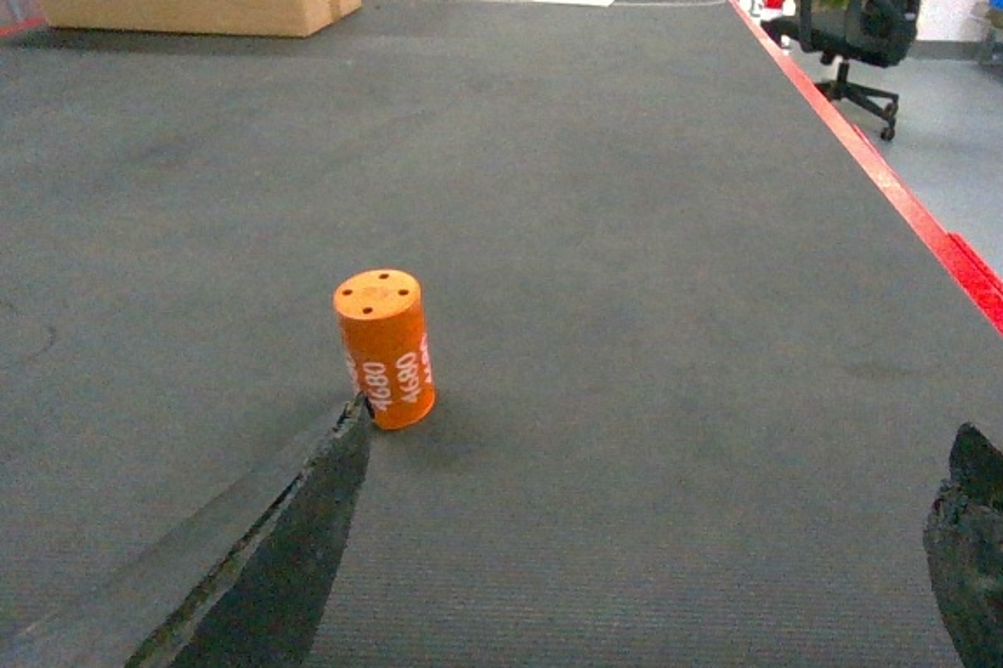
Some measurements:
### I'd like to know the width of the orange cap. Measure in centimetres.
It's about 4 cm across.

### How much does the orange cap measure along its longest side? Measure in centimetres.
Best guess, 9 cm.

### I want to know how far the red strip is from the orange cap. Measure in centimetres.
44 cm

